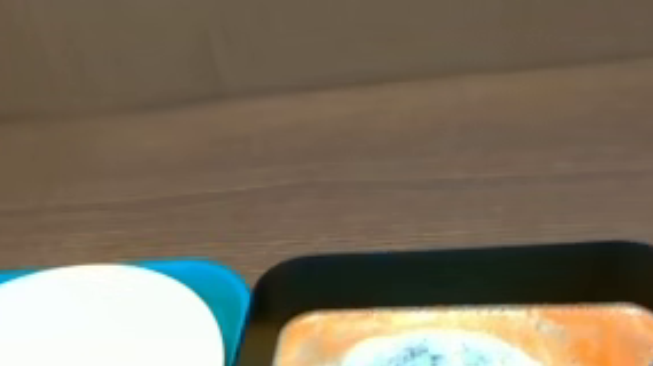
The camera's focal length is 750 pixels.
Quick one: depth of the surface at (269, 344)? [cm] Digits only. 35
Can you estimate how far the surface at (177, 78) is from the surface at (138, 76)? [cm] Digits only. 4
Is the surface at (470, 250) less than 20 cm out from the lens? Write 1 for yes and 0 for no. 0
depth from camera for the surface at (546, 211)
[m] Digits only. 0.44
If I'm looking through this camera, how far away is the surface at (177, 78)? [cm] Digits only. 64
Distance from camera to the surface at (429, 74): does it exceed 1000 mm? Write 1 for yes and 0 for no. 0
